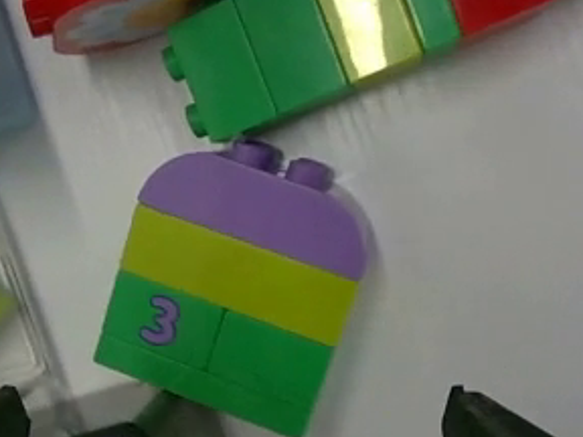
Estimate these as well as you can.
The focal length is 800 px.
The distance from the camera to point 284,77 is 0.205 m.
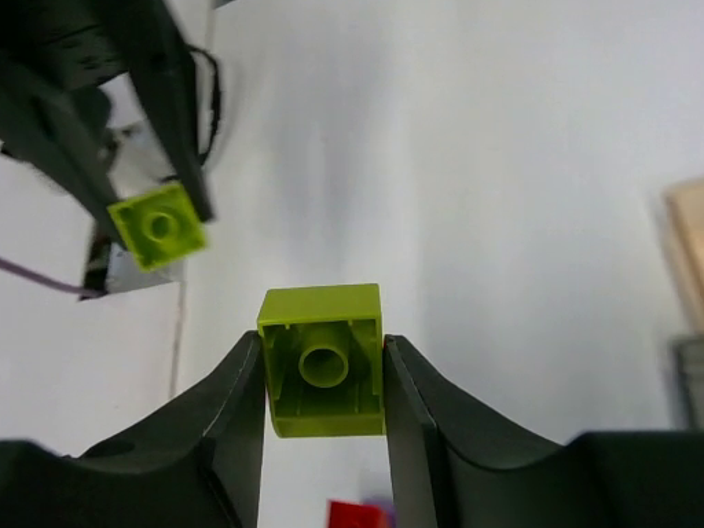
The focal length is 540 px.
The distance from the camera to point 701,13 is 0.387 m.
